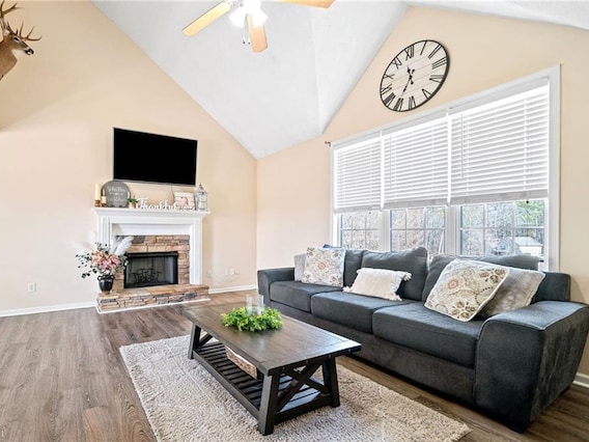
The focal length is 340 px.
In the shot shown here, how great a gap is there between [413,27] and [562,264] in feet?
9.02

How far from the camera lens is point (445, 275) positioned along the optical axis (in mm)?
2671

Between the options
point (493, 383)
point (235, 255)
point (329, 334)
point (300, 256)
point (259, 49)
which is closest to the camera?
point (493, 383)

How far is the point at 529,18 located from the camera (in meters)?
2.64

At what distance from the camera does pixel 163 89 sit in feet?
18.8

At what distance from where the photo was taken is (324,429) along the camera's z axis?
1.88 m

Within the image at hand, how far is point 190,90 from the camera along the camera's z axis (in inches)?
230

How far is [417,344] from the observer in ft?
7.53

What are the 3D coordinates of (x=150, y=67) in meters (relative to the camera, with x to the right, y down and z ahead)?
(-2.33, -2.49, 5.62)

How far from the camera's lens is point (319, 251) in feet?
13.4

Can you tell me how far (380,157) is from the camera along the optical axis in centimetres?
408

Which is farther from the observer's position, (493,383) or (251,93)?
(251,93)

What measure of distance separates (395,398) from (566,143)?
2.26 metres

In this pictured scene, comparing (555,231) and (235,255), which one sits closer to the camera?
(555,231)

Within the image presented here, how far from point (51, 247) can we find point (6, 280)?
0.62 meters

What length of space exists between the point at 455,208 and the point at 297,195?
274 centimetres

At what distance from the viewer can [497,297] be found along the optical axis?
2.38 metres

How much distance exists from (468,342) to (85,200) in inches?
206

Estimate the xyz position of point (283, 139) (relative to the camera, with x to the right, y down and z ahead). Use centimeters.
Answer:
(-17, -135, 562)

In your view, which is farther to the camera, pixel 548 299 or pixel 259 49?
pixel 259 49

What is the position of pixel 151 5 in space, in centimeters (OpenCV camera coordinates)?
(-190, -287, 459)

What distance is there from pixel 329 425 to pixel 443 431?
0.63 meters

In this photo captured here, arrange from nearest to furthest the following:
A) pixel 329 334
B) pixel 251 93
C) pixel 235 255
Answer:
pixel 329 334
pixel 251 93
pixel 235 255
